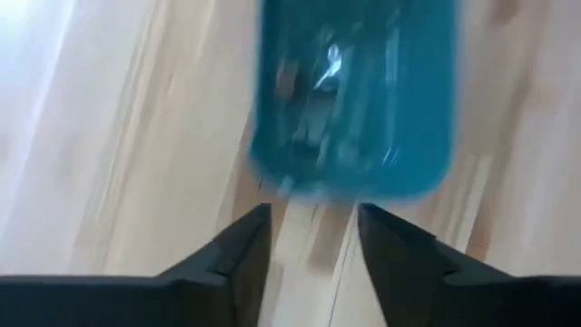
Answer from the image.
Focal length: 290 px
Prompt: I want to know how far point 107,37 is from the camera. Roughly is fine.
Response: 20 cm

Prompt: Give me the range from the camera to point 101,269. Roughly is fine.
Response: 20 cm

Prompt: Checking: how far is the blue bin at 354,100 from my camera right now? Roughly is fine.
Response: 20 cm

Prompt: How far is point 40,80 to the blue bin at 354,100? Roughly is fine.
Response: 21 cm

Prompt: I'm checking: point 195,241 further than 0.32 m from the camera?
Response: no

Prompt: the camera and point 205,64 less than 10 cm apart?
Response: no

